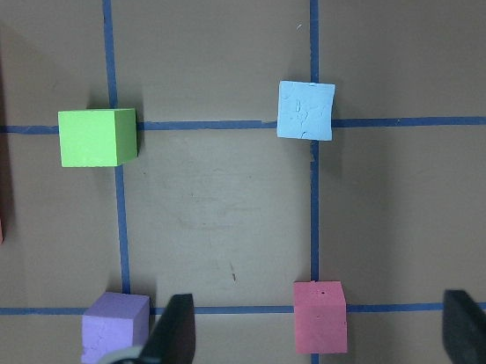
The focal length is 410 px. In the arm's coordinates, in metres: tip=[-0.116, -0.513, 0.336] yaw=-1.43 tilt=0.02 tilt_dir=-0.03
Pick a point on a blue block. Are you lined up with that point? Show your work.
Blue block: pixel (304, 102)
Spot straight below the gripper: (295, 176)
Error right in the image ≈ 0.009 m
Error up in the image ≈ 0.088 m
Image right, in the arm's axes = (cos(yaw), sin(yaw)) = (cos(-1.43), sin(-1.43)) = (0.140, -0.990)
Image up, in the arm's axes = (-sin(yaw), cos(yaw)) = (0.990, 0.140)
Move = error right × image right + error up × image up = 0.009 × (0.140, -0.990) + 0.088 × (0.990, 0.140) = (0.088, 0.003) m
New position = tip + move = (-0.116, -0.513) + (0.088, 0.003) = (-0.028, -0.510) m
Length of the move = √(0.088² + 0.003²) = 0.088 m
Lined up (within 0.02 m)? 0.088 ≥ 0.02, so no
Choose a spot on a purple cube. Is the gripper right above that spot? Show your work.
Purple cube: pixel (116, 322)
Spot straight below the gripper: (295, 176)
Error right in the image ≈ -0.209 m
Error up in the image ≈ -0.157 m
Image right, in the arm's axes = (cos(yaw), sin(yaw)) = (cos(-1.43), sin(-1.43)) = (0.140, -0.990)
Image up, in the arm's axes = (-sin(yaw), cos(yaw)) = (0.990, 0.140)
Move = error right × image right + error up × image up = -0.209 × (0.140, -0.990) + (-0.157) × (0.990, 0.140) = (-0.185, 0.185) m
New position = tip + move = (-0.116, -0.513) + (-0.185, 0.185) = (-0.301, -0.328) m
Length of the move = √((-0.185)² + 0.185²) = 0.262 m
Lined up (within 0.02 m)? 0.262 ≥ 0.02, so no
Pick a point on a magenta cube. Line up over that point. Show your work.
Magenta cube: pixel (320, 302)
Spot straight below the gripper: (295, 176)
Error right in the image ≈ 0.024 m
Error up in the image ≈ -0.142 m
Image right, in the arm's axes = (cos(yaw), sin(yaw)) = (cos(-1.43), sin(-1.43)) = (0.140, -0.990)
Image up, in the arm's axes = (-sin(yaw), cos(yaw)) = (0.990, 0.140)
Move = error right × image right + error up × image up = 0.024 × (0.140, -0.990) + (-0.142) × (0.990, 0.140) = (-0.137, -0.044) m
New position = tip + move = (-0.116, -0.513) + (-0.137, -0.044) = (-0.253, -0.557) m
Length of the move = √((-0.137)² + (-0.044)²) = 0.144 m
Lined up before moving (within 0.02 m)? 0.144 ≥ 0.02, so no
